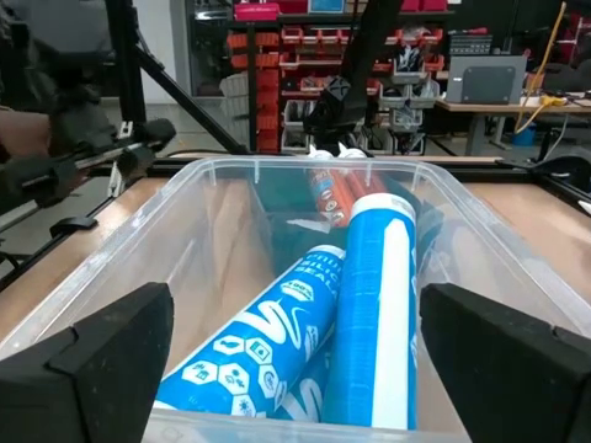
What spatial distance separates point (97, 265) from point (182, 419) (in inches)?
3.47

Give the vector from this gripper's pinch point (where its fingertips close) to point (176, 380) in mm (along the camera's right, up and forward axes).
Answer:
(-46, -43, 42)

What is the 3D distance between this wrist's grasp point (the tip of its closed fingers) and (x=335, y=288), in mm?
145

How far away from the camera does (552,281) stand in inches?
6.81

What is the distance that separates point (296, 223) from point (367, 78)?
42.3cm

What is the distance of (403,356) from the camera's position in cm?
19.4

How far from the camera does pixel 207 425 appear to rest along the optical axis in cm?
11.4

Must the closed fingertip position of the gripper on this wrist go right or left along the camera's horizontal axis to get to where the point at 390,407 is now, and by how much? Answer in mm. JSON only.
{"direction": "right", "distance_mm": 40}

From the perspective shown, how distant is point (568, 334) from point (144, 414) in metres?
0.083

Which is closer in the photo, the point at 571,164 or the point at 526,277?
the point at 526,277

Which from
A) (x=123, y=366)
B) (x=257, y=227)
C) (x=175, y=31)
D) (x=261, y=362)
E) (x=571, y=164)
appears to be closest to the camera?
(x=123, y=366)

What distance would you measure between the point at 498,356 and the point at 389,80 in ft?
7.288

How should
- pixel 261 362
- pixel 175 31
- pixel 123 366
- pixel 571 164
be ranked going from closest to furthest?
pixel 123 366 → pixel 261 362 → pixel 571 164 → pixel 175 31

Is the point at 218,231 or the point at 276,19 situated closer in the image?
the point at 218,231

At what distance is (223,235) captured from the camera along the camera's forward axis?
35.0 cm

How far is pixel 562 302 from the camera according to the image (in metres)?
0.161

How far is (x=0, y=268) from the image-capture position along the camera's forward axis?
40.9 cm

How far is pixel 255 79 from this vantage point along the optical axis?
256.3 cm

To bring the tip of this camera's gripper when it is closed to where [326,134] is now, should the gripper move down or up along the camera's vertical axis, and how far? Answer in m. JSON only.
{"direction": "up", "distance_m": 0.173}

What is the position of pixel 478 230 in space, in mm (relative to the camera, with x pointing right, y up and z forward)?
(96, -5, 223)

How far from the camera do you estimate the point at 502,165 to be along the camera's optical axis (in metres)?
0.780

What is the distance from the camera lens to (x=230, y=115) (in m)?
2.675

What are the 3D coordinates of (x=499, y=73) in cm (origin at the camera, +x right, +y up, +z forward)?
(99.3, 73.0, 207.3)

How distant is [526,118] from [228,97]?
5.612 ft

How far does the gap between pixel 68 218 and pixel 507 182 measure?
0.733 m

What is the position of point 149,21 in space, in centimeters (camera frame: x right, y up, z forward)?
(-170.3, 233.0, 451.0)

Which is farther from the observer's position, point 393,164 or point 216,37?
point 216,37
